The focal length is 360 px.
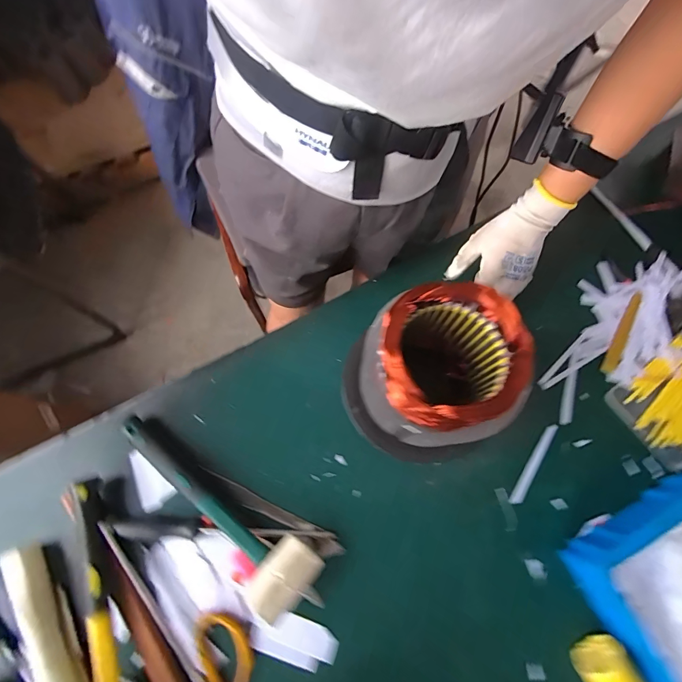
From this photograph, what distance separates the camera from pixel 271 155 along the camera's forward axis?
1.335 ft

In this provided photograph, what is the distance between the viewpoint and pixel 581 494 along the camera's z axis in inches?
17.67

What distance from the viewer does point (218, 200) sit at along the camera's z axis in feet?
3.080

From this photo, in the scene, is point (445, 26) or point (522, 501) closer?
point (445, 26)

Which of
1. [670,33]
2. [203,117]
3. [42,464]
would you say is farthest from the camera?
[203,117]

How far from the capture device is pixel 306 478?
1.482 feet

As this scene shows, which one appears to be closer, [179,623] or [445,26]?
[445,26]

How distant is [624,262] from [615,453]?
0.927ft

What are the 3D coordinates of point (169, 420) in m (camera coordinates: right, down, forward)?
(-0.224, 0.104, 0.471)

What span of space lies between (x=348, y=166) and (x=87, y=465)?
1.574 ft

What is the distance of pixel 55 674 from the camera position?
1.210 feet

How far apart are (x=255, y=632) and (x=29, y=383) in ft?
4.128

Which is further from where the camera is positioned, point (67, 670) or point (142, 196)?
point (142, 196)

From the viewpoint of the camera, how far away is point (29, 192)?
3.865ft

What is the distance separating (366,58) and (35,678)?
61.8cm

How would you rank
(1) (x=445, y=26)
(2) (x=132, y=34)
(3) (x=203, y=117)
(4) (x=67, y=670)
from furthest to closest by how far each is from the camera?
(3) (x=203, y=117)
(2) (x=132, y=34)
(4) (x=67, y=670)
(1) (x=445, y=26)

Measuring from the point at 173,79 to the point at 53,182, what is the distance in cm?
86.5

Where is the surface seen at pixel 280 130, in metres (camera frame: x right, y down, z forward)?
(-0.061, -0.210, 0.359)

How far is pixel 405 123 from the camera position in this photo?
28.4 centimetres

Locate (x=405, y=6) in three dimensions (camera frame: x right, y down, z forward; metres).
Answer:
(0.035, -0.179, 0.193)

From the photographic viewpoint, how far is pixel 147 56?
70.4cm

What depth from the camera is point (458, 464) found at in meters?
0.453

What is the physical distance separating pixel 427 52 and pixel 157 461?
18.26 inches
